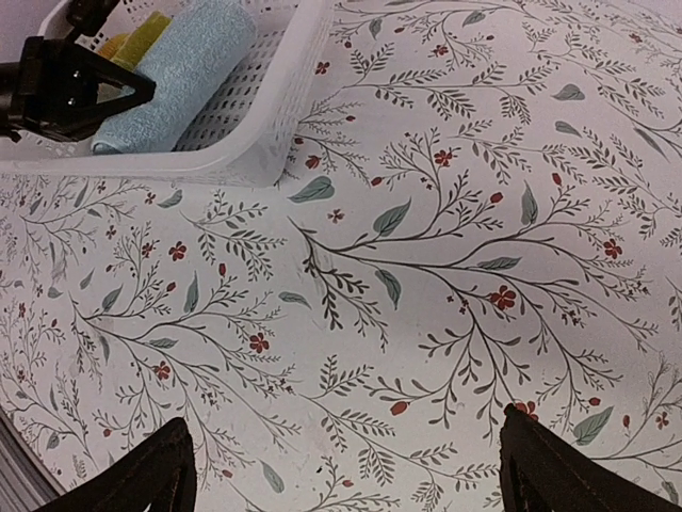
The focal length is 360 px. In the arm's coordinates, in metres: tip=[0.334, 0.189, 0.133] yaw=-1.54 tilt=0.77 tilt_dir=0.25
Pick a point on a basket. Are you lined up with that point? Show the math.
Basket: pixel (238, 141)
Going straight down, the gripper lands at: (389, 398)
Offset right in the image ≈ -0.052 m
Offset up in the image ≈ 0.121 m
Image right, in the arm's axes = (cos(yaw), sin(yaw)) = (cos(-1.54), sin(-1.54)) = (0.031, -1.000)
Image up, in the arm's axes = (-sin(yaw), cos(yaw)) = (1.000, 0.031)
Move = offset right · image right + offset up · image up = -0.052 · (0.031, -1.000) + 0.121 · (1.000, 0.031) = (0.119, 0.056) m
Goal = tip + move = (0.334, 0.189) + (0.119, 0.056) = (0.453, 0.245) m
Distance to move = √(0.119² + 0.056²) = 0.132 m
Lined up (within 0.02 m)? 0.132 ≥ 0.02, so no
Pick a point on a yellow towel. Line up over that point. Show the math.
Yellow towel: pixel (129, 56)
Going straight down, the gripper lands at: (389, 398)
Offset right in the image ≈ -0.235 m
Offset up in the image ≈ 0.312 m
Image right, in the arm's axes = (cos(yaw), sin(yaw)) = (cos(-1.54), sin(-1.54)) = (0.031, -1.000)
Image up, in the arm's axes = (-sin(yaw), cos(yaw)) = (1.000, 0.031)
Move = offset right · image right + offset up · image up = -0.235 · (0.031, -1.000) + 0.312 · (1.000, 0.031) = (0.305, 0.245) m
Goal = tip + move = (0.334, 0.189) + (0.305, 0.245) = (0.639, 0.434) m
Distance to move = √(0.305² + 0.245²) = 0.391 m
Lined up to begin with (within 0.02 m)? 0.391 ≥ 0.02, so no
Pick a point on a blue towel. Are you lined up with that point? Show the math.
Blue towel: pixel (207, 40)
Going straight down, the gripper lands at: (389, 398)
Offset right in the image ≈ -0.126 m
Offset up in the image ≈ 0.275 m
Image right, in the arm's axes = (cos(yaw), sin(yaw)) = (cos(-1.54), sin(-1.54)) = (0.031, -1.000)
Image up, in the arm's axes = (-sin(yaw), cos(yaw)) = (1.000, 0.031)
Move = offset right · image right + offset up · image up = -0.126 · (0.031, -1.000) + 0.275 · (1.000, 0.031) = (0.271, 0.135) m
Goal = tip + move = (0.334, 0.189) + (0.271, 0.135) = (0.605, 0.324) m
Distance to move = √(0.271² + 0.135²) = 0.303 m
Lined up (within 0.02 m)? 0.303 ≥ 0.02, so no
